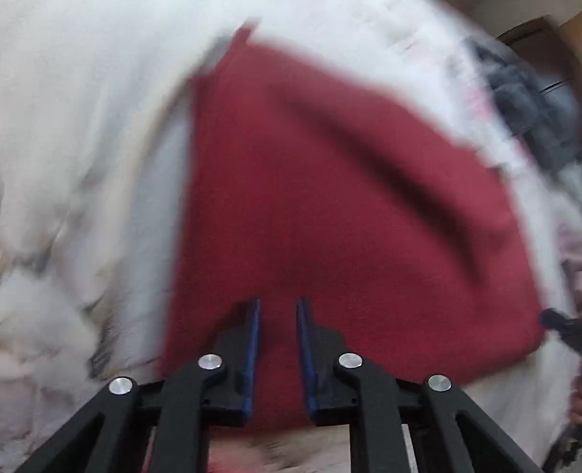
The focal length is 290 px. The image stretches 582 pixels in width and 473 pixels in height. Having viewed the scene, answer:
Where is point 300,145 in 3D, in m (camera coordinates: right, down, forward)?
(0.006, -0.054, 0.167)

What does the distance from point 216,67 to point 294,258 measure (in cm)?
13.9

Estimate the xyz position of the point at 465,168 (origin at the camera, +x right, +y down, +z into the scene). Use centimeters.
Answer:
(20.2, -7.6, 28.9)

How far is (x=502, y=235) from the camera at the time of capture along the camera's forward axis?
0.933 ft

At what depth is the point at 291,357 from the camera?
0.12 m

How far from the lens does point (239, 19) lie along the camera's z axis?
22.0 centimetres

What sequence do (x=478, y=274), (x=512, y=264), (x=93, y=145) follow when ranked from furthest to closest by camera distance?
(x=512, y=264), (x=478, y=274), (x=93, y=145)

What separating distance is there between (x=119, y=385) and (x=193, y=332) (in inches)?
1.87

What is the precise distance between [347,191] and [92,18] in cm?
22.5

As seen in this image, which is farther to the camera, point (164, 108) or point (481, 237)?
point (481, 237)

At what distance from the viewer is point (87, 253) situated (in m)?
0.10

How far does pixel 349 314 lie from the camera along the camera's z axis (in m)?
0.15

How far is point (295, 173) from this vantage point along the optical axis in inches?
6.15

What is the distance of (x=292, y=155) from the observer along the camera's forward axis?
160 mm

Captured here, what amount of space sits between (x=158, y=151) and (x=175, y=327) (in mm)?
83

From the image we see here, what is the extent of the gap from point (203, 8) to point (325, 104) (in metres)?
0.15

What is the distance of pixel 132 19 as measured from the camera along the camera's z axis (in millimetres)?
150

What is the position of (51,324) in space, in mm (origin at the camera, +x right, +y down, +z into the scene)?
(-88, 33, 77)

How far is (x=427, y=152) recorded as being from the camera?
0.812 feet

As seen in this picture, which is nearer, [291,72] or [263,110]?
[263,110]

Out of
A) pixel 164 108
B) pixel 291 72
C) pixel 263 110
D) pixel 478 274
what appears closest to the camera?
pixel 164 108

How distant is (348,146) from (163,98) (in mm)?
123

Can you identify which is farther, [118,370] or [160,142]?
[160,142]
